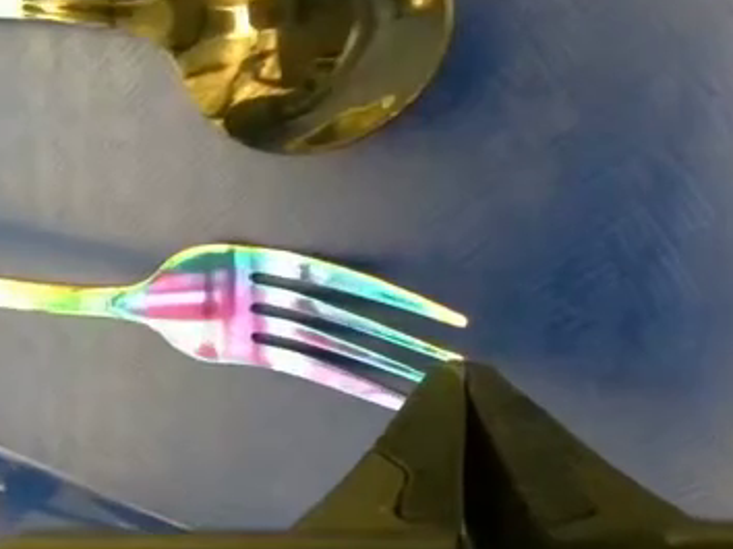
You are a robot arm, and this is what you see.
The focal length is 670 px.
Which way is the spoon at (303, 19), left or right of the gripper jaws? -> Left for the spoon at (303, 19).
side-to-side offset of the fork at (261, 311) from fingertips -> About 3.5 centimeters left.
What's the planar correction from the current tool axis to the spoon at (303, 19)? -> It's 2.4 centimeters left and 5.7 centimeters up in the gripper's frame.
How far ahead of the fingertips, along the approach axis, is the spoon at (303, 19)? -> Around 1.9 centimeters to go.
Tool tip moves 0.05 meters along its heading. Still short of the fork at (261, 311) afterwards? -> No.
